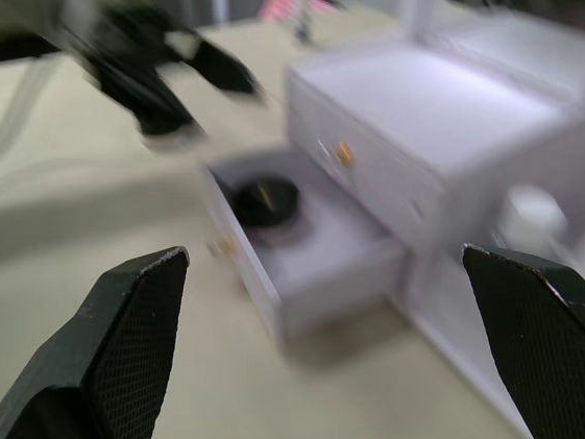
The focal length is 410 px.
pixel column 427, row 33 depth estimate: 13.9 inches
pixel column 465, row 151 depth estimate: 8.5 inches
pixel column 0, row 0 depth estimate: 10.7 inches
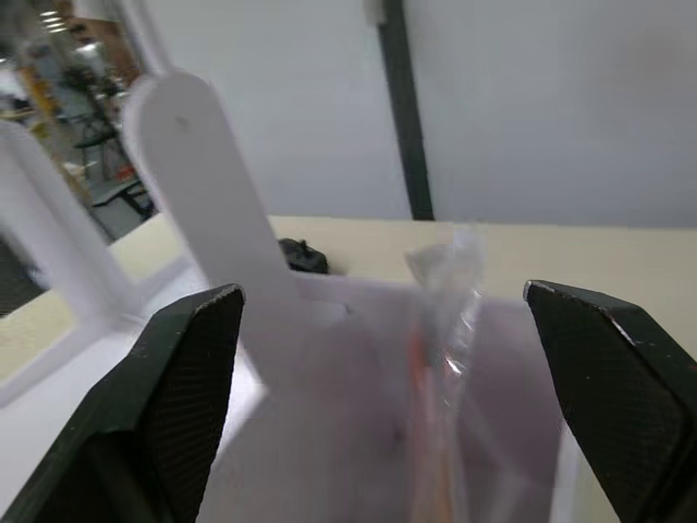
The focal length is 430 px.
pixel column 176, row 319 depth estimate: 2.9 inches
pixel column 403, row 45 depth estimate: 25.1 inches
pixel column 207, row 202 depth estimate: 5.3 inches
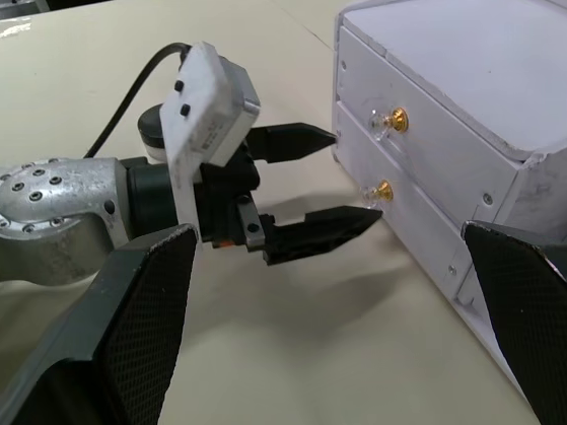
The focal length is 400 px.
pixel column 438, row 249 depth estimate: 8.6 inches
pixel column 519, row 173 depth estimate: 5.8 inches
pixel column 360, row 134 depth estimate: 10.1 inches
